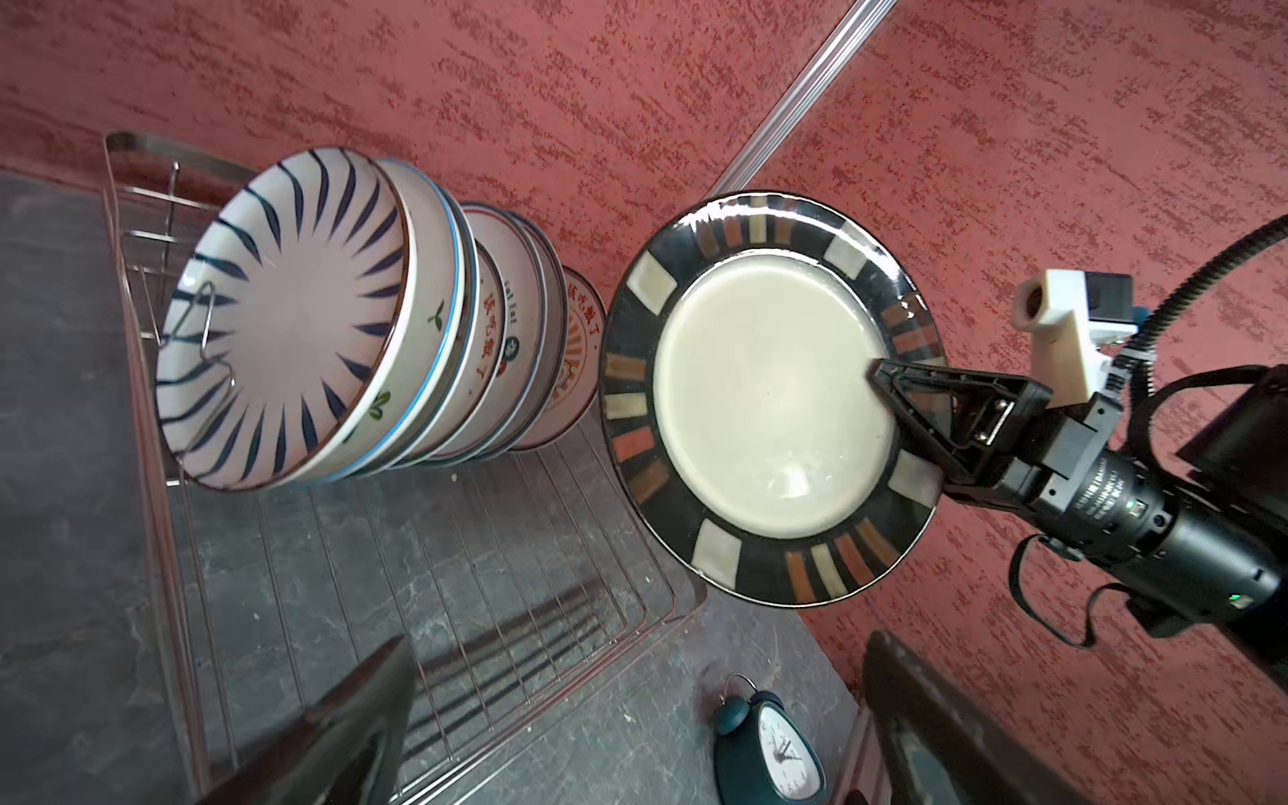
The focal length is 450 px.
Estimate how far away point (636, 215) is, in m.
0.762
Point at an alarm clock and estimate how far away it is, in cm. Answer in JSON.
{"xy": [783, 757], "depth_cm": 39.7}
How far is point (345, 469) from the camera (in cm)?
25.5
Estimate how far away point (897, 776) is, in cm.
8.3
